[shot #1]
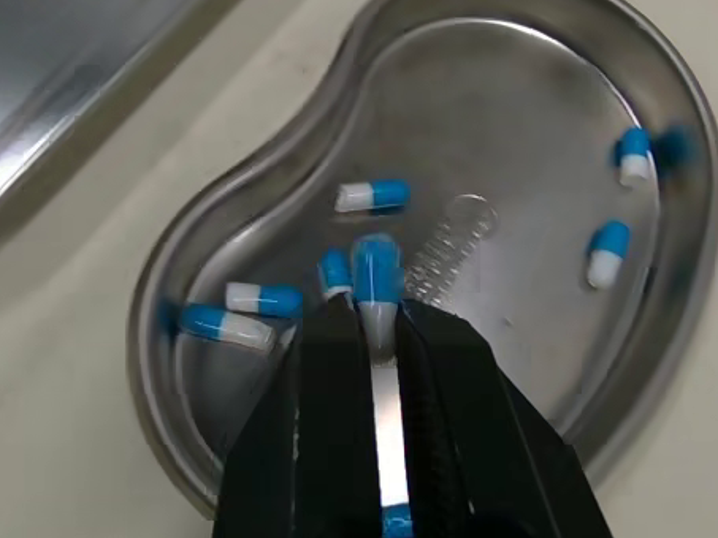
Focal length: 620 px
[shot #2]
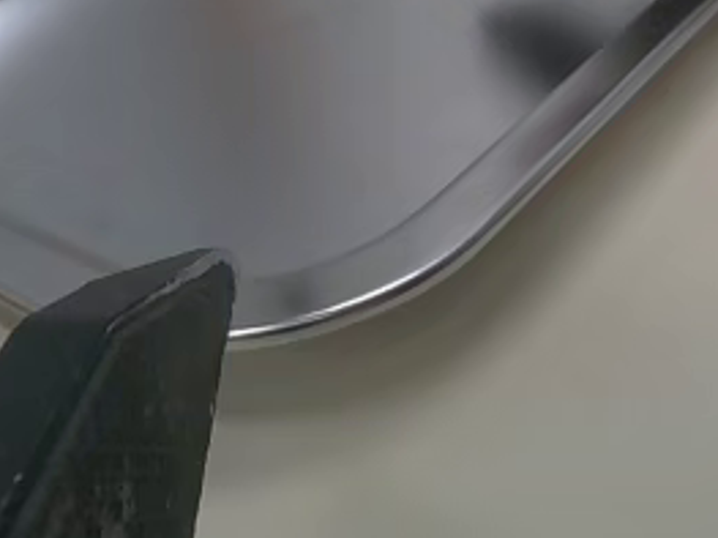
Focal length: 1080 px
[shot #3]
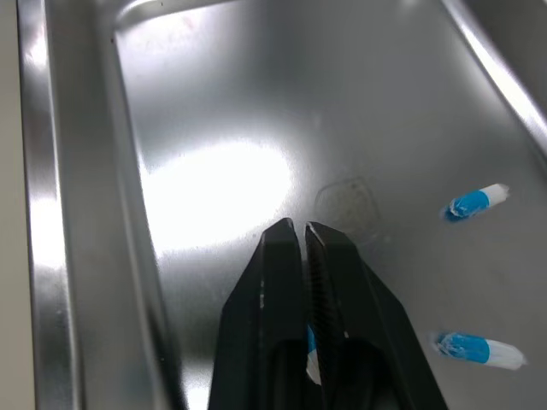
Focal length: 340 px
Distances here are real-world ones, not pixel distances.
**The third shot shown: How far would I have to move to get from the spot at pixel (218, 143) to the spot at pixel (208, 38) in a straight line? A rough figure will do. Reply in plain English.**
The estimated distance from the spot at pixel (208, 38) to the spot at pixel (218, 143) is 2 inches.

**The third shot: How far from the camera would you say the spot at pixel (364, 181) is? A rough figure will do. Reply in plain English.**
The distance between the lens and the spot at pixel (364, 181) is 5 inches.

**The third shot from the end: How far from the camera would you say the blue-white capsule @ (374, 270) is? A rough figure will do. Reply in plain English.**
The blue-white capsule @ (374, 270) sits 5 inches from the camera.

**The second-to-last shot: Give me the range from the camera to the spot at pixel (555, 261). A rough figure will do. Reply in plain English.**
The z-distance from the camera to the spot at pixel (555, 261) is 7 inches.

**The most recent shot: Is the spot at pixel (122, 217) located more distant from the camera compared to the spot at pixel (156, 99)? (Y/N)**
N

